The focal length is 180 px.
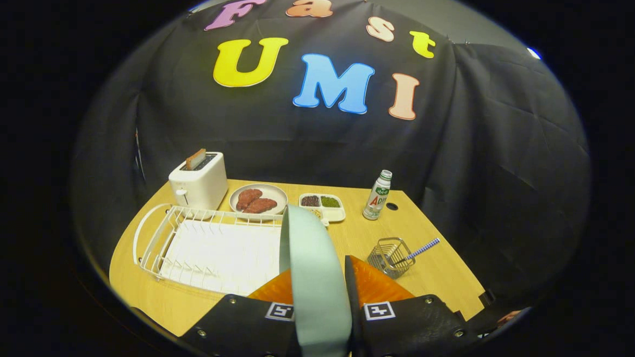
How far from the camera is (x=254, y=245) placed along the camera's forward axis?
1.353ft

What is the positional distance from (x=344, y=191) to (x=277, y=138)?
0.403 meters

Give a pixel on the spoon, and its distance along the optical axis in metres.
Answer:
(422, 249), 0.293 metres

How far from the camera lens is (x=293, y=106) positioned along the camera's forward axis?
71.1 centimetres

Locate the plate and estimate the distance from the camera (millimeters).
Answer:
(313,279), 75 millimeters

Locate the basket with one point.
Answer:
(390, 257)

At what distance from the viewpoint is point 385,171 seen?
1.755 feet

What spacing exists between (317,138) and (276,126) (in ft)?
0.636

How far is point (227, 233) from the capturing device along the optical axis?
16.88 inches

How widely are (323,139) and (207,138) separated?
0.541 m

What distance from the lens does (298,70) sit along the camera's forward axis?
0.638 meters

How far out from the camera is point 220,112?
0.643m

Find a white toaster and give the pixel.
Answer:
[199,184]

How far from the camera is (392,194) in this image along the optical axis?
820 millimetres

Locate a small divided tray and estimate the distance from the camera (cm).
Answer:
(323, 203), 63.8 cm

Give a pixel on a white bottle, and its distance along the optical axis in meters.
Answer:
(377, 195), 0.545 meters

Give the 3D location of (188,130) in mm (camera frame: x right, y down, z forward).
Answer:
(-592, -261, 627)

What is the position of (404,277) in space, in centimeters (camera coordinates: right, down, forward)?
(22.1, 29.7, 35.4)

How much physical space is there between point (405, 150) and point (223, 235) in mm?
957

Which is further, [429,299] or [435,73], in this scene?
[435,73]

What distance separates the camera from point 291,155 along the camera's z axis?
2.660 feet

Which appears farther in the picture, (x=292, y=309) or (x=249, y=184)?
(x=249, y=184)

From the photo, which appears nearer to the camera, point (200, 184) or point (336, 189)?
point (200, 184)
